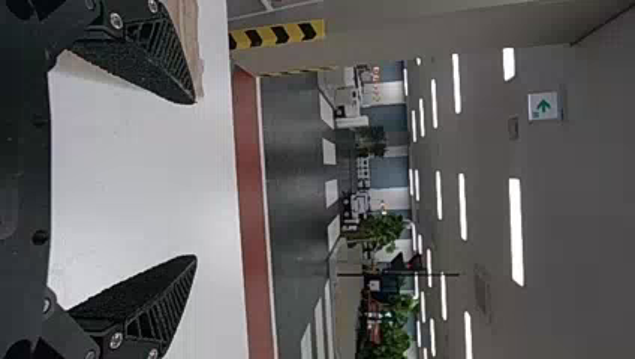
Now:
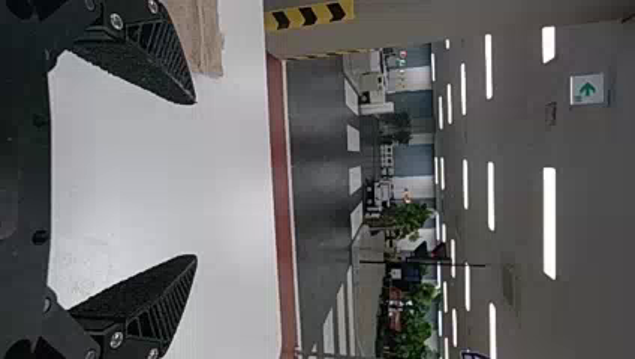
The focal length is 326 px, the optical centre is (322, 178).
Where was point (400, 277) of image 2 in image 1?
[378, 289]
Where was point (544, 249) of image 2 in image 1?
[512, 256]
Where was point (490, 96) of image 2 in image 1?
[459, 111]
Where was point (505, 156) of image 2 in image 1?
[475, 168]
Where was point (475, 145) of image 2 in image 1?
[447, 157]
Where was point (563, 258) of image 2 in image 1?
[530, 264]
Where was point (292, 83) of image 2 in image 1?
[267, 98]
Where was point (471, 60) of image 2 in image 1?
[440, 77]
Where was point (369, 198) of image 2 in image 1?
[345, 210]
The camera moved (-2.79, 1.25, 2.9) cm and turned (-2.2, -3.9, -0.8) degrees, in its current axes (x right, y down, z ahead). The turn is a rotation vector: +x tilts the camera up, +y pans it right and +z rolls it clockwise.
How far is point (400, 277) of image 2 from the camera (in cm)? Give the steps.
Match in image 1: (378, 289)
Lens distortion: small
With the camera's turn undone = (378, 289) rotated by (2.2, 3.9, 0.8) degrees = (399, 278)
Shift in x = 399 - 400 = -1 px, too small to triangulate
Depth by eye ≈ 1178.9 cm
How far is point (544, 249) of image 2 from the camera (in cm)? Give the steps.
Match in image 1: (512, 256)
Lens distortion: small
With the camera's turn undone = (512, 256) rotated by (2.2, 3.9, 0.8) degrees = (540, 249)
Shift in x = 540 - 544 = -4 px, too small to triangulate
Depth by eye ≈ 385.2 cm
